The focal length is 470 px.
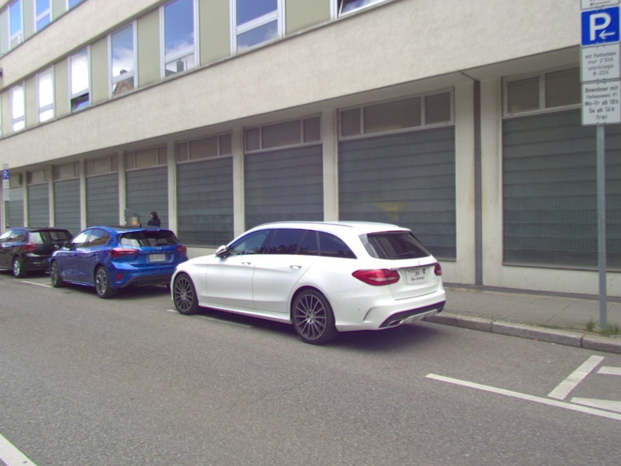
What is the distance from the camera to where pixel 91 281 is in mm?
9860

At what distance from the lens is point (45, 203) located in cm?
2278

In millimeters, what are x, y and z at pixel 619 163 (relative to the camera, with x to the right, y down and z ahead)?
(4971, -1085, 7517)

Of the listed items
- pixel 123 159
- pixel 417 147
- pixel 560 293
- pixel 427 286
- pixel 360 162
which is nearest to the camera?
pixel 427 286

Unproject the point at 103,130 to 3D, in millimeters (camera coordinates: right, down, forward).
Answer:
(-7411, -3576, 16673)

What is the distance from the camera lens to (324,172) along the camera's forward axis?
37.1 feet

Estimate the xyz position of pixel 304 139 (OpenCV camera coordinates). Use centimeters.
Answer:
(-16, -230, 1182)

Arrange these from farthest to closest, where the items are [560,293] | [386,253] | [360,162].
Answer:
[360,162] → [560,293] → [386,253]

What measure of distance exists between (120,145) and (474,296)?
12.9 m

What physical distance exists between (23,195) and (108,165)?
29.9 ft

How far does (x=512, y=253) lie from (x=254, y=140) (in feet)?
25.1

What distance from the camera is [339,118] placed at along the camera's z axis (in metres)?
11.1

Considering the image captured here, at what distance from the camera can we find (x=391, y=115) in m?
11.8

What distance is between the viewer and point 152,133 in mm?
14612

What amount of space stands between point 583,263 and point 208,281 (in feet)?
20.3

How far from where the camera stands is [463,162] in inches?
358

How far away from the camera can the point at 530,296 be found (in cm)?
782

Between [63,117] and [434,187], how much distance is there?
54.2 ft

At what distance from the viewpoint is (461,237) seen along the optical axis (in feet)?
30.2

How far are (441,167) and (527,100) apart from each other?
6.46 ft

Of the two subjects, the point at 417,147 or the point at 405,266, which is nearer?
the point at 405,266

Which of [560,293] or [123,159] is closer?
[560,293]
